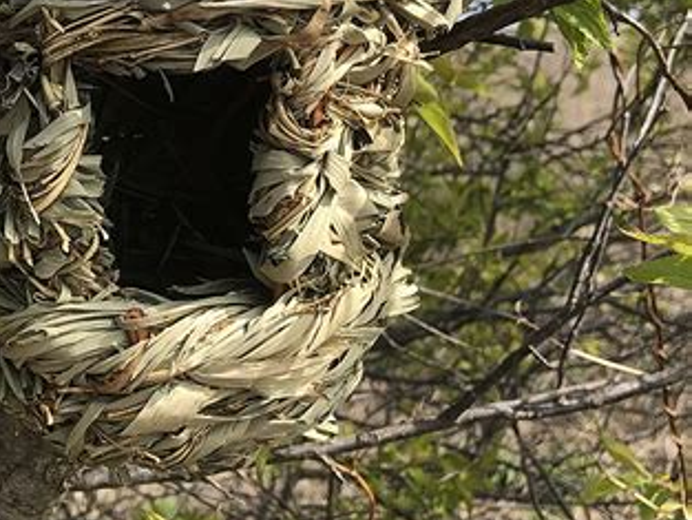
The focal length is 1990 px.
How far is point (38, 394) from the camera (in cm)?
55.3
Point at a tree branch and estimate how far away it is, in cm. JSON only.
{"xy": [445, 421], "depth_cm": 71.3}
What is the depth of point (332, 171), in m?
0.561
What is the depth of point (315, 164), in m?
0.556
